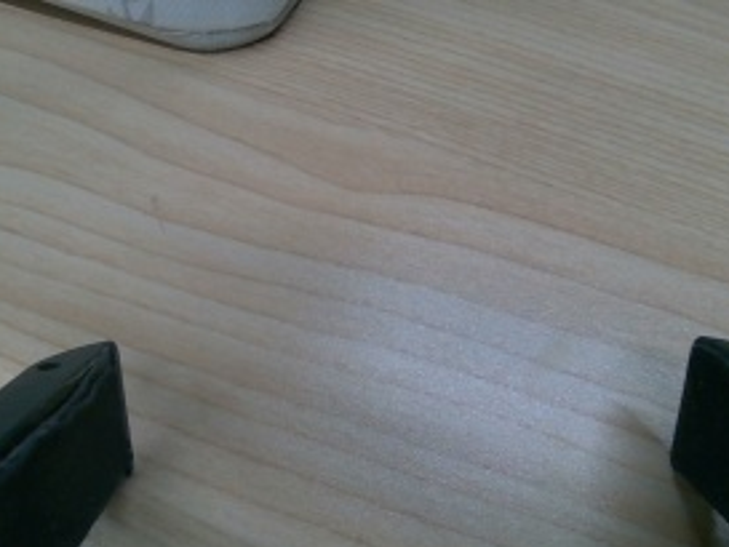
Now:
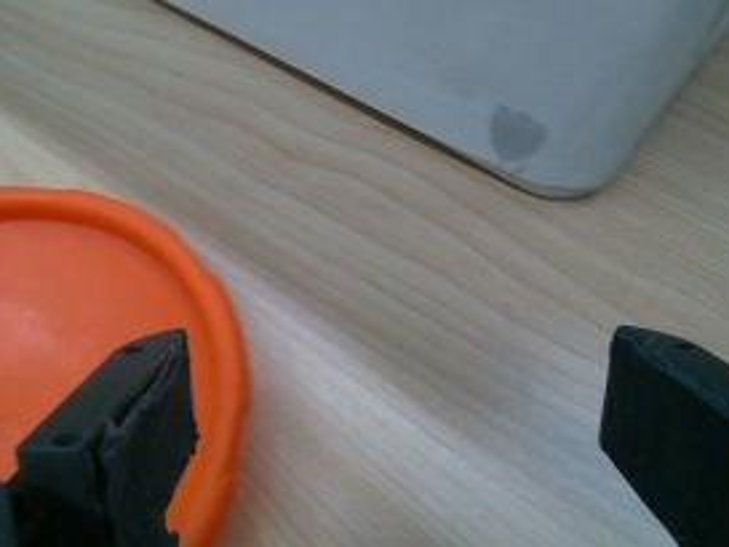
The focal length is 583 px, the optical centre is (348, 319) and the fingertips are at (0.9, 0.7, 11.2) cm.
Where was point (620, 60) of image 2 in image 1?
out of view
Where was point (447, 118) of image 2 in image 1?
out of view
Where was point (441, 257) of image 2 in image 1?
[61, 155]
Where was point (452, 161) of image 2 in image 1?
[81, 28]
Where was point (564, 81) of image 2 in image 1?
out of view
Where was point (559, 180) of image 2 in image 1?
[210, 19]
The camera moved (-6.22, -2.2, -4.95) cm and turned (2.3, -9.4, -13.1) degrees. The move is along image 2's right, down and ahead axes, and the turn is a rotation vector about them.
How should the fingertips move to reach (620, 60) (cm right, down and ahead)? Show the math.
Same point in image 1: out of view, so can't triangulate
Depth by eye ≈ 14.8 cm
Right of the camera ≈ 7.0 cm
Down from the camera ≈ -6.7 cm
From the fingertips = (right, down, depth) - fingertips = (7.0, -6.7, 14.8) - (0.9, 0.7, 11.2) = (6.1, -7.4, 3.6) cm
Is that point where the fingertips would close? no
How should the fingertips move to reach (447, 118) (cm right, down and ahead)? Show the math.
Same point in image 1: out of view, so can't triangulate
Depth by eye ≈ 19.3 cm
Right of the camera = (x - centre x) * depth / focal length = (447 - 348) * 19.3 / 583 = 3.3 cm
Down from the camera = (y - centre y) * depth / focal length = (118 - 319) * 19.3 / 583 = -6.7 cm
From the fingertips = (right, down, depth) - fingertips = (3.3, -6.7, 19.3) - (0.9, 0.7, 11.2) = (2.4, -7.4, 8.1) cm
Is that point where the fingertips would close? no
